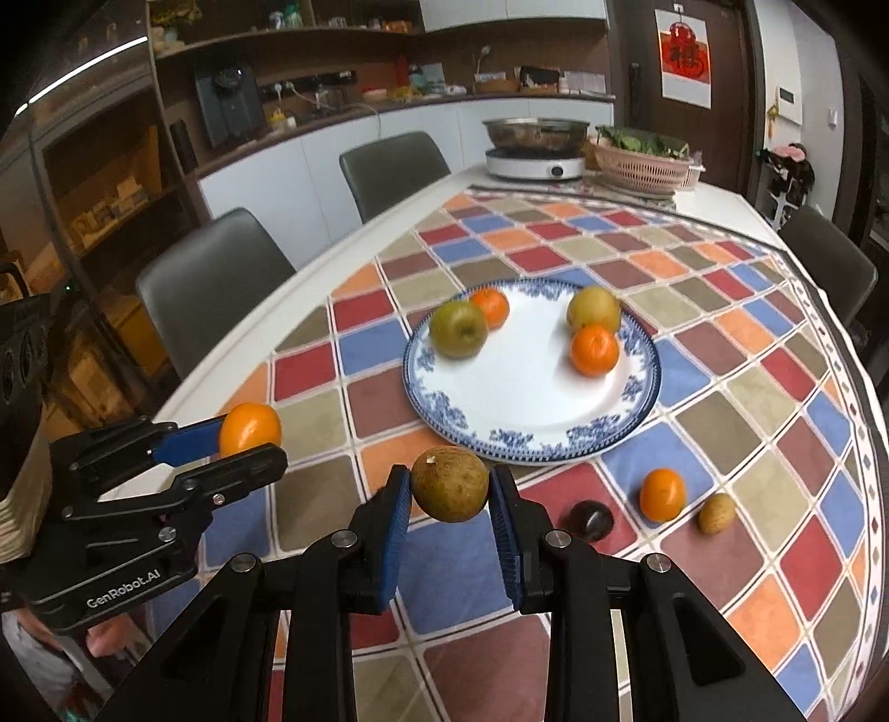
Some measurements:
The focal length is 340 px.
Is the brown round fruit at [450, 484] small enough across to fit a 5cm opening? (Y/N) -> Y.
Camera-to-brown round fruit at [450, 484] range? -> Roughly 10cm.
From where this photo was taken, how far away is the green apple at [459, 329]? -> Roughly 27cm.
Which is farther away in this picture, the yellow pear at [593, 310] or the small tan fruit at [717, 514]? -> The yellow pear.
Hey, which is nearer the camera, the steel pot at [537, 147] or the dark plum at [592, 520]? -> The dark plum.
